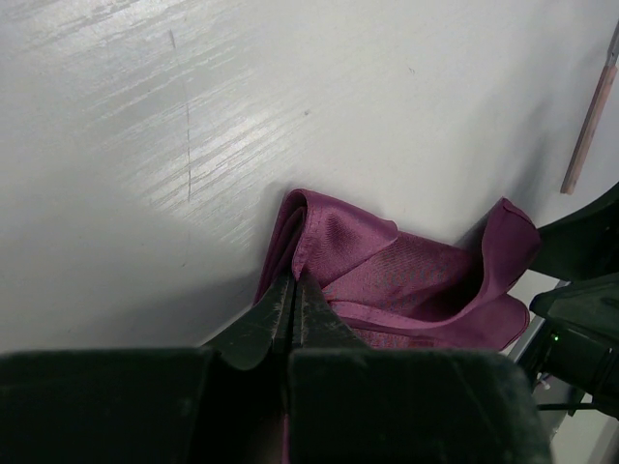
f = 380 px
Estimate, in the real 3D scene, the distance from the spot at pixel (295, 299) to the spot at pixel (519, 190).
25.1 centimetres.
The napkin at (387, 272) or the spot at pixel (136, 301), farther from camera?
The napkin at (387, 272).
How much distance separates the camera from the pale pinkish handle?
34.2 centimetres.
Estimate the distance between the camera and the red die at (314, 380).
There isn't a red die in this view.
